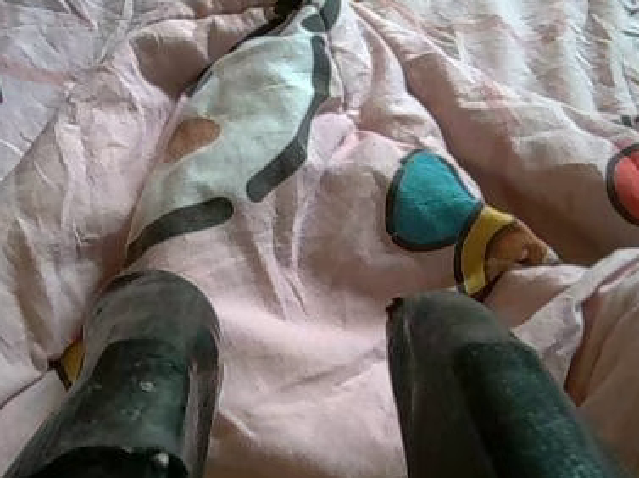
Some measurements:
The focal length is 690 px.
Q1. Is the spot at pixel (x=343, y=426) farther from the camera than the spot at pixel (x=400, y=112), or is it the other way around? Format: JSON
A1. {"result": "spot at pixel (x=400, y=112)"}

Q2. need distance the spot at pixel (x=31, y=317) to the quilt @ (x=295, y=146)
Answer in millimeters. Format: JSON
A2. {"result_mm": 135}

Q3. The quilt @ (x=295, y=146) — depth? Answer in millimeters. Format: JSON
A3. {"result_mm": 295}

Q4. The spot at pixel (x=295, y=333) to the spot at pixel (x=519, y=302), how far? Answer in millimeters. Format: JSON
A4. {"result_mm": 102}

